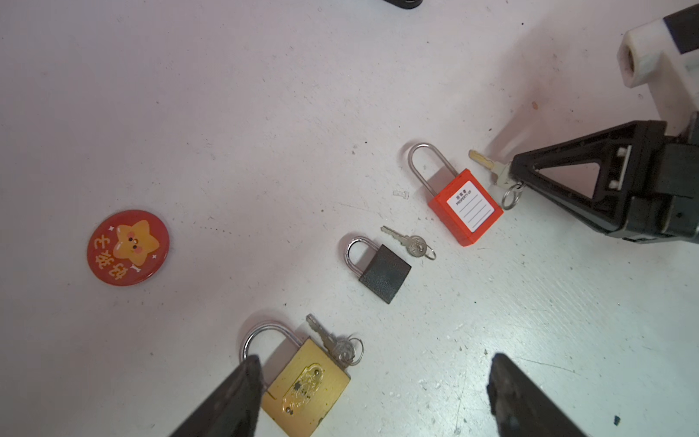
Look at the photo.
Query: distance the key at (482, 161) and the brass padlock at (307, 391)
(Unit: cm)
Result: 22.0 cm
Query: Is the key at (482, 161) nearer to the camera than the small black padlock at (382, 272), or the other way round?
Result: the small black padlock
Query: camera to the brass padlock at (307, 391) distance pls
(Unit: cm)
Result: 19.6 cm
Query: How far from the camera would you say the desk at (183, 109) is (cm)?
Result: 24.8 cm
